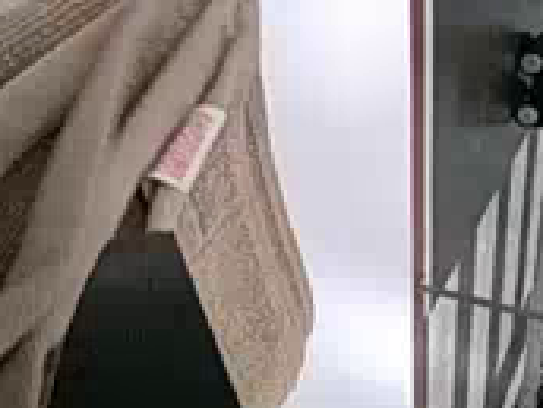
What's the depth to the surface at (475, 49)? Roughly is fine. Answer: Estimated at 347 centimeters.
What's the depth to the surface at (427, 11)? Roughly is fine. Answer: Estimated at 281 centimeters.
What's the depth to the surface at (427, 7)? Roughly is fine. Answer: Estimated at 280 centimeters.
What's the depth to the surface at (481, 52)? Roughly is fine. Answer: Estimated at 358 centimeters.
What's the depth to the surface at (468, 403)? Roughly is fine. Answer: Estimated at 465 centimeters.
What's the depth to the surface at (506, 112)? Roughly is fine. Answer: Estimated at 422 centimeters.
